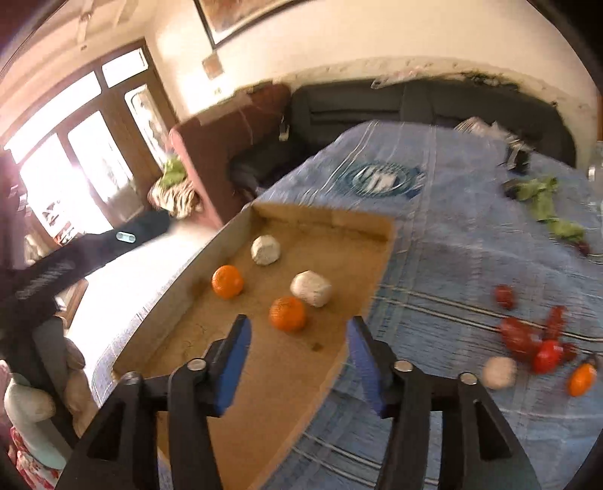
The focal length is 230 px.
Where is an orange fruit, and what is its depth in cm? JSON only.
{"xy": [227, 279], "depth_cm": 23.6}
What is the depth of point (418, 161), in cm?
36.2
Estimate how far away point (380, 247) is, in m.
0.24
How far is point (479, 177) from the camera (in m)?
0.29
